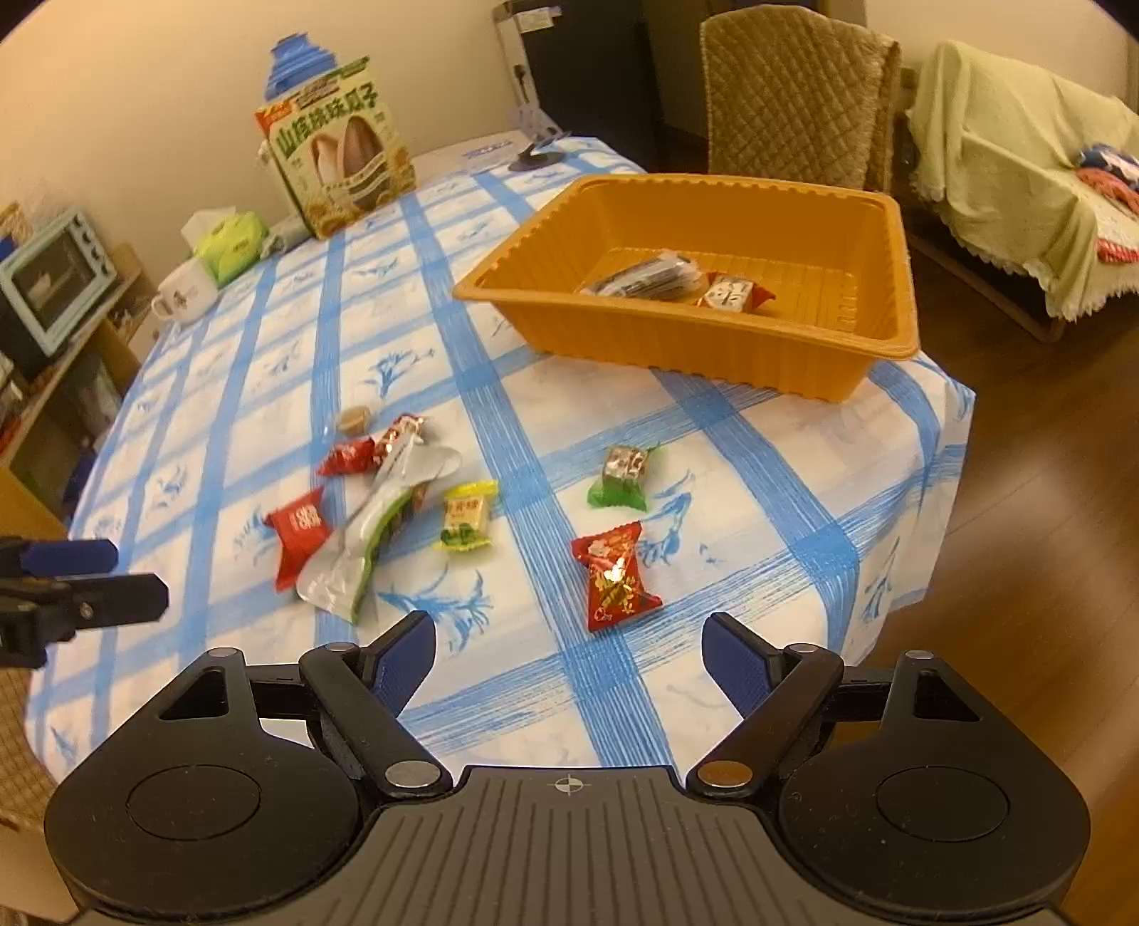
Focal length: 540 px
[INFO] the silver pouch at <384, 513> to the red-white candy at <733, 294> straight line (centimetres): 25
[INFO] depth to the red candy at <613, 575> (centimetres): 23
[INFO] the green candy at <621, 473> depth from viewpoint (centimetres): 27
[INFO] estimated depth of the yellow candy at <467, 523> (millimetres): 271
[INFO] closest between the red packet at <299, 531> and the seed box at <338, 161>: red packet
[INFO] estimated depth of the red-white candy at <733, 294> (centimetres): 32
